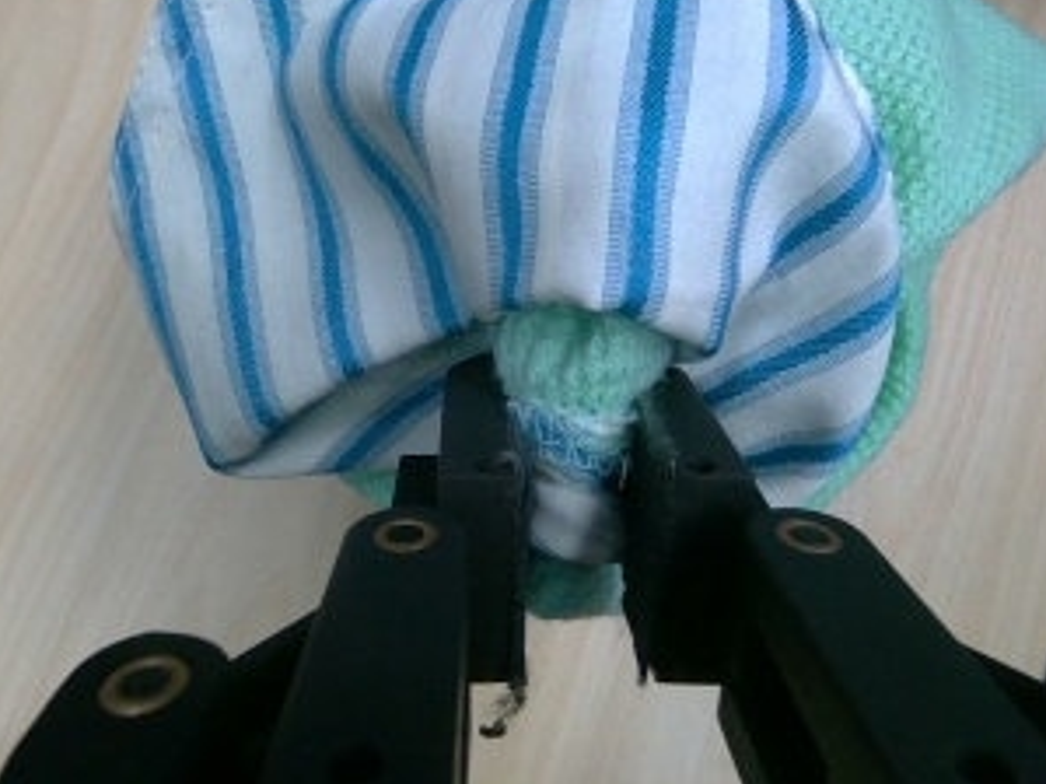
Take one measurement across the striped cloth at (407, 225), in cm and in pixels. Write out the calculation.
Actual size ≈ 9.2 cm
Edge pixels: (117, 225), (897, 225)
Apparent size = 897 − 117 = 780 px
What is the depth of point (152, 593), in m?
0.216
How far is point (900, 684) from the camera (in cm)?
5.2
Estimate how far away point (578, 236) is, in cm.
7.9
